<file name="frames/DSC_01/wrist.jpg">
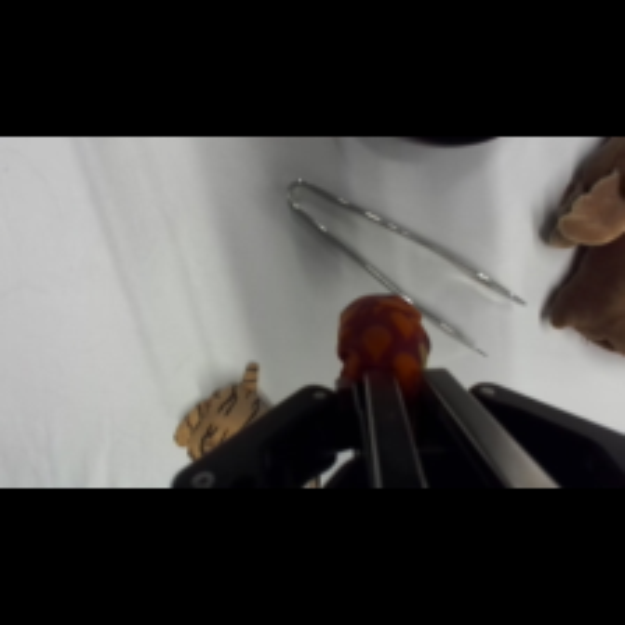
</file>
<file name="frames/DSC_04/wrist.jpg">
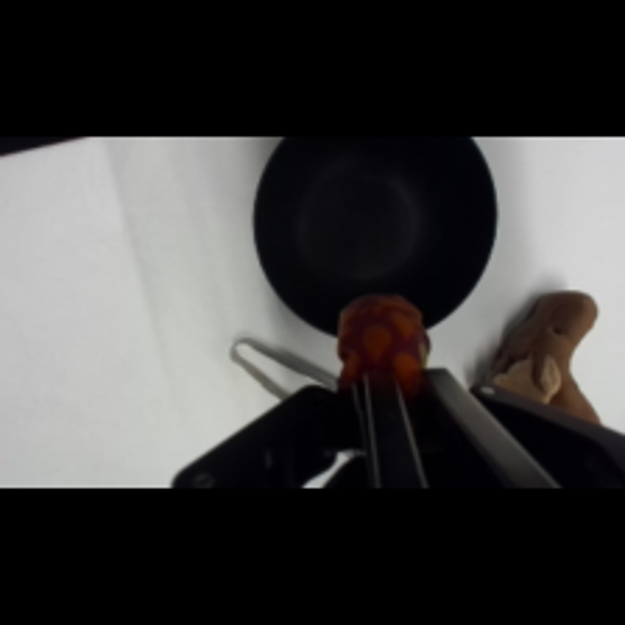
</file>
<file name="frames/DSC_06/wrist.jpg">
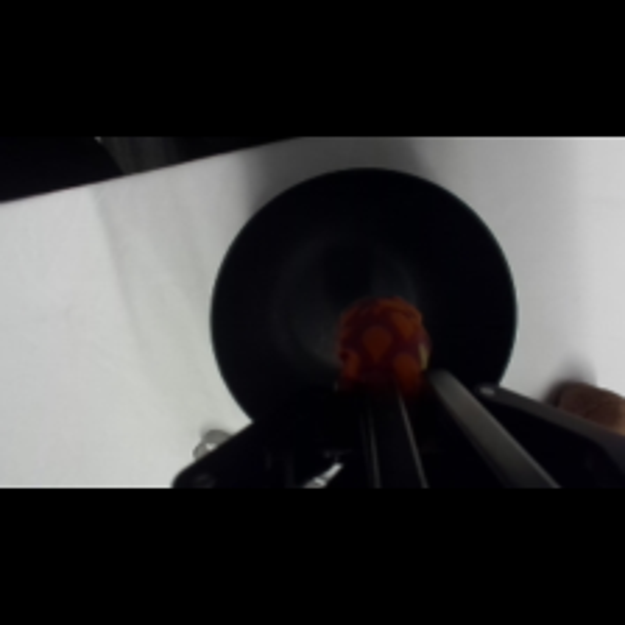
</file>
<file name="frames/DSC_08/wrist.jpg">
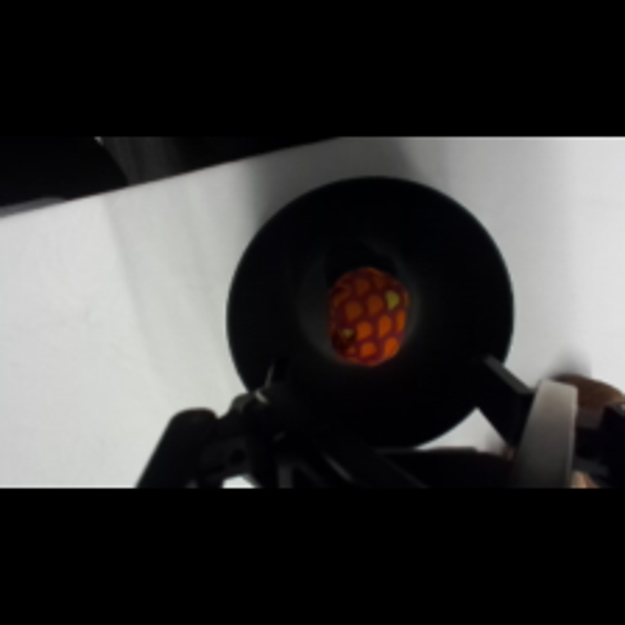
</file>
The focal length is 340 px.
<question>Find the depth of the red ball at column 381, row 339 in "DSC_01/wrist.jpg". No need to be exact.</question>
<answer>Maybe 12 centimetres.</answer>
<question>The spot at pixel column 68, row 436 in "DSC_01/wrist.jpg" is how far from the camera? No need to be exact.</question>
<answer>Its depth is about 34 centimetres.</answer>
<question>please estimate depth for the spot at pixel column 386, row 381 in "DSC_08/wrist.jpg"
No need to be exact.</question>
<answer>Maybe 27 centimetres.</answer>
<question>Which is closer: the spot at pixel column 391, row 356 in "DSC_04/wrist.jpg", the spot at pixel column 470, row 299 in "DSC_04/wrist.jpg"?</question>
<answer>The spot at pixel column 391, row 356 in "DSC_04/wrist.jpg" is closest.</answer>
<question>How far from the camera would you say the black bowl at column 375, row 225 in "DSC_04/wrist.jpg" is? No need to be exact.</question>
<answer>The camera is 30 centimetres from the black bowl at column 375, row 225 in "DSC_04/wrist.jpg".</answer>
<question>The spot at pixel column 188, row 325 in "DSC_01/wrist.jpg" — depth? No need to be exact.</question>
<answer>That's 32 centimetres.</answer>
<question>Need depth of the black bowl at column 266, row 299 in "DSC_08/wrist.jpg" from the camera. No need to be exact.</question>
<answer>24 centimetres.</answer>
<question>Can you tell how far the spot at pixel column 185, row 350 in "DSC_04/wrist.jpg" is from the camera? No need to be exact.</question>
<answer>32 centimetres or so.</answer>
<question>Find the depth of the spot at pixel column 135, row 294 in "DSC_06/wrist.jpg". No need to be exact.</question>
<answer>The spot at pixel column 135, row 294 in "DSC_06/wrist.jpg" sits about 25 centimetres away.</answer>
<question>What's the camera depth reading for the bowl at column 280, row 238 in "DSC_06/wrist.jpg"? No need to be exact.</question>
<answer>Maybe 22 centimetres.</answer>
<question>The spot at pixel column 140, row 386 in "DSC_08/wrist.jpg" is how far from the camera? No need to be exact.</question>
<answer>Approximately 28 centimetres.</answer>
